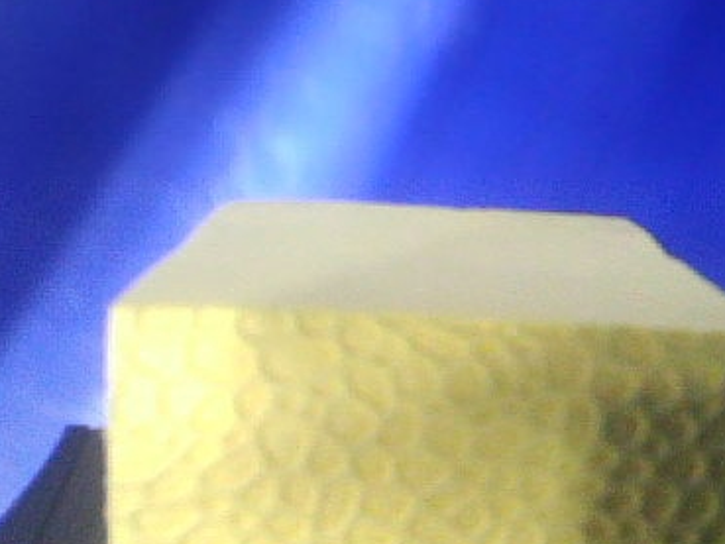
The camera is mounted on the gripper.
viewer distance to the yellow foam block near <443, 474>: 8.0 cm
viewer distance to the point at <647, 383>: 7.8 cm
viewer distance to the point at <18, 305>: 33.1 cm
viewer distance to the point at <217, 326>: 7.7 cm
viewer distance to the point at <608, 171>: 32.4 cm
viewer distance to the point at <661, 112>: 32.7 cm
